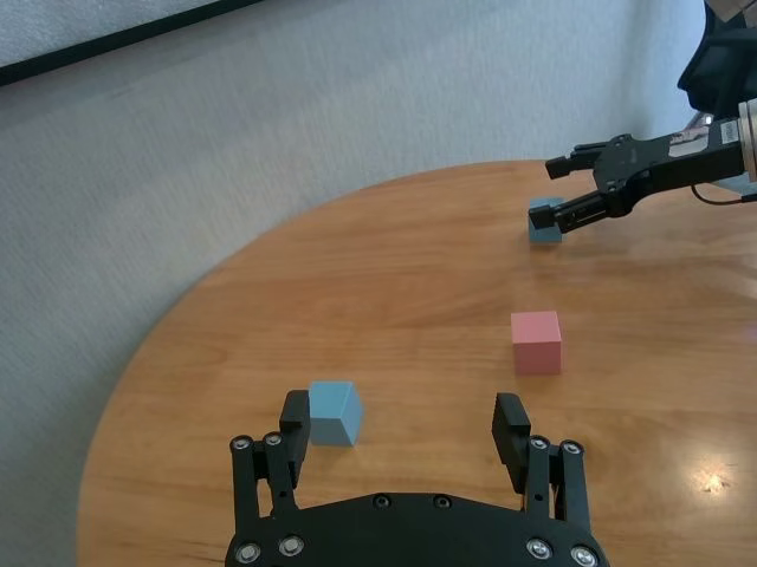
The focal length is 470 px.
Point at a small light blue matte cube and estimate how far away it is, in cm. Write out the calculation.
Location: (335, 401)
Edge pixels: (336, 382), (336, 444)
Apparent size = 444 - 382 = 62 px
True size ≈ 4.0 cm
Depth = focal length × true size / apparent size = 470 × 4.0 / 62 = 30.3 cm
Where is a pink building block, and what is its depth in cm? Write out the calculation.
Location: (537, 341)
Edge pixels: (536, 312), (536, 373)
Apparent size = 373 - 312 = 61 px
True size ≈ 4.2 cm
Depth = focal length × true size / apparent size = 470 × 4.2 / 61 = 32.4 cm
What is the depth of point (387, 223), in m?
0.53
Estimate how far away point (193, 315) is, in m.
0.48
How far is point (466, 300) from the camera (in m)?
0.39
